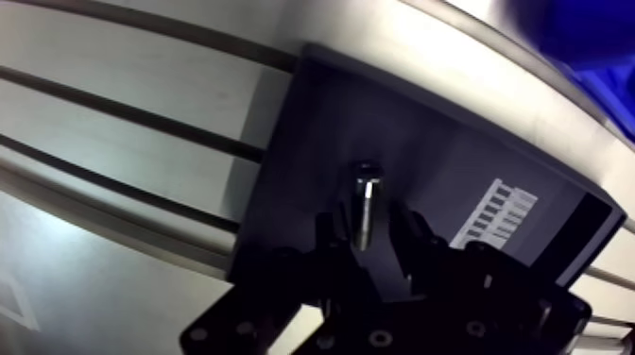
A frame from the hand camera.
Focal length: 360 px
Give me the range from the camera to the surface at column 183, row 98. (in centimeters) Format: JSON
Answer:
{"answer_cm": 16.7}
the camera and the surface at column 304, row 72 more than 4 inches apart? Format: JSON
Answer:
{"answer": true}
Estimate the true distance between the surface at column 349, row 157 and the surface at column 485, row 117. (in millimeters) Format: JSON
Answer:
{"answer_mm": 73}
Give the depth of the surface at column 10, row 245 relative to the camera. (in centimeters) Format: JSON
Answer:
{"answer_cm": 21.5}
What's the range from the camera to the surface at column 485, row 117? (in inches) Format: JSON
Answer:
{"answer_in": 6.4}
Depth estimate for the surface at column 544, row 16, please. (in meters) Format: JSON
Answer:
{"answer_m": 0.133}
